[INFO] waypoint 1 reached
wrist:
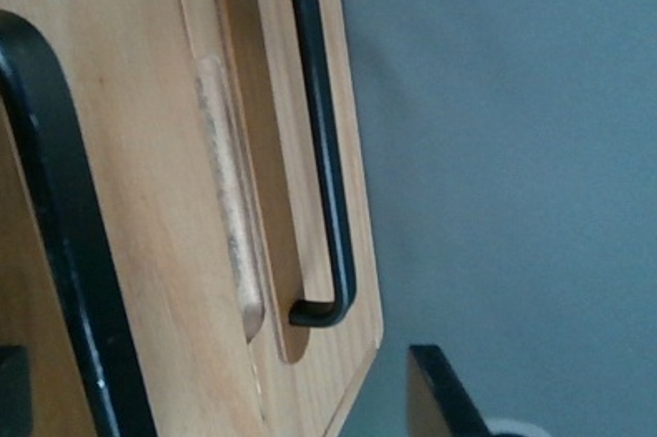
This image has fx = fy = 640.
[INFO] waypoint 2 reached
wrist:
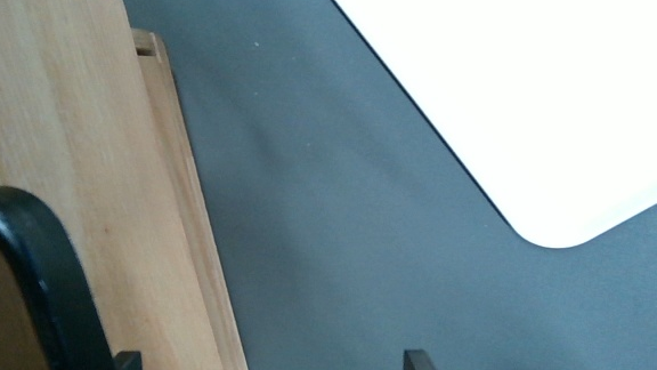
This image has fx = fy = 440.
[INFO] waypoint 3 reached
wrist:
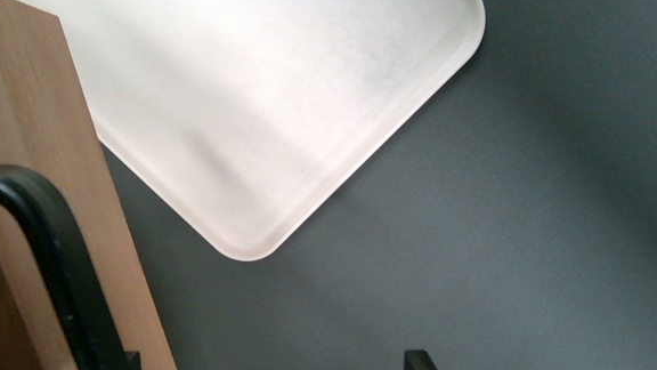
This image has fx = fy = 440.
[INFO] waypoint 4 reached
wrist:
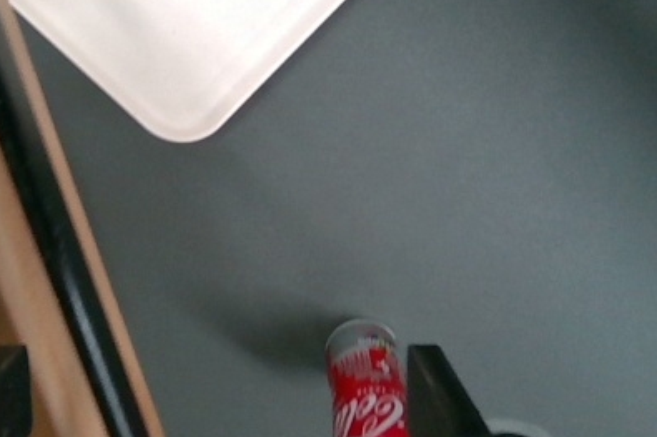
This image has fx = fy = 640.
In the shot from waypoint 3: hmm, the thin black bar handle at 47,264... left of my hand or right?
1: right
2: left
2
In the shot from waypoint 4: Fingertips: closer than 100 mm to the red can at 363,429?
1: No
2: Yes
1
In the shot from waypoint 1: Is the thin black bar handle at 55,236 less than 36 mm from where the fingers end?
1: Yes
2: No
2
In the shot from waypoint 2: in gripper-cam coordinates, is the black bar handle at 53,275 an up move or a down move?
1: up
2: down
1
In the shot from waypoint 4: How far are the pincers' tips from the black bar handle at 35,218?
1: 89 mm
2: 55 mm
2
